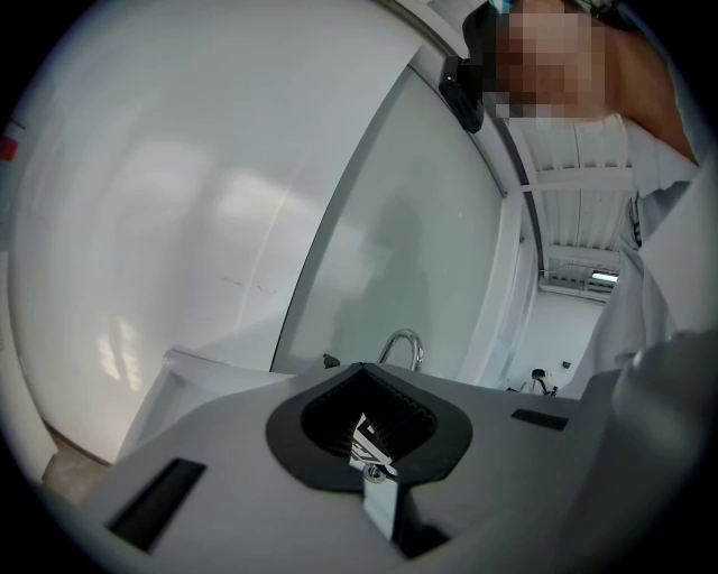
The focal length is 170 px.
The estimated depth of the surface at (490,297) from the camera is 135.6 centimetres.
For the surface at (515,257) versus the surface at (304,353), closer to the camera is the surface at (304,353).
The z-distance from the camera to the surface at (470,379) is 129.4 centimetres.
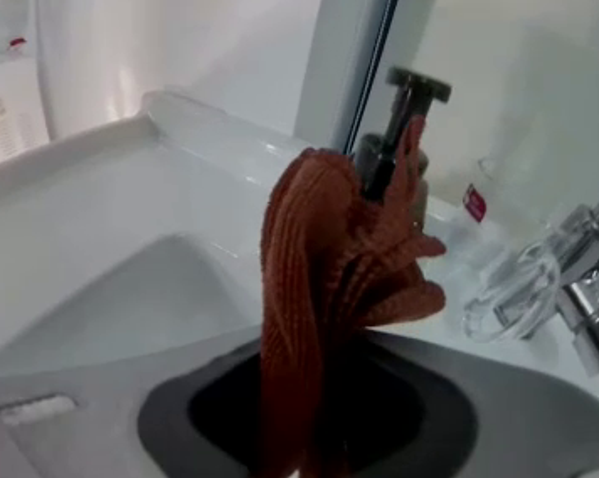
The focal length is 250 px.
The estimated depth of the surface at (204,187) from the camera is 25.7 centimetres.
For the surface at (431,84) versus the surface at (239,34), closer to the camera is the surface at (431,84).
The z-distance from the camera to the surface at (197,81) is 27.9 centimetres.
